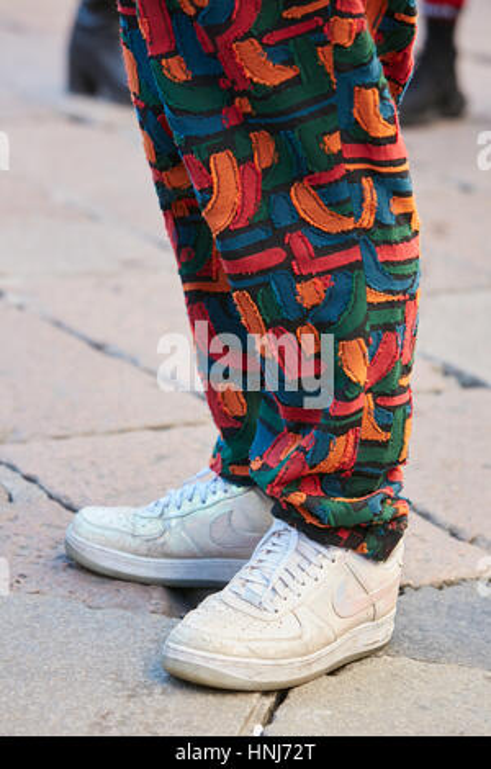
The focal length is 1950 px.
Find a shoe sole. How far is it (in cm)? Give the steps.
Pixel: (275, 668)
Edge pixels: (167, 671), (390, 638)
Size in pixels = sqrt((390 - 167)^2 + (671 - 638)^2) = 225 px
Real size: about 23.5 cm
Distance = focal length * real size / size in pixels = 1950 * 23.5 / 225 = 203.7 cm
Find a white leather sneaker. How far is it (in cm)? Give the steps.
Pixel: (287, 616)
Edge pixels: (164, 663), (400, 573)
Size in pixels = sqrt((400 - 164)^2 + (663 - 573)^2) = 253 px
Real size: about 27.1 cm
Distance = focal length * real size / size in pixels = 1950 * 27.1 / 253 = 208.9 cm
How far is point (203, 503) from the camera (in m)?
2.302
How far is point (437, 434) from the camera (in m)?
2.827
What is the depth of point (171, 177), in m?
2.146
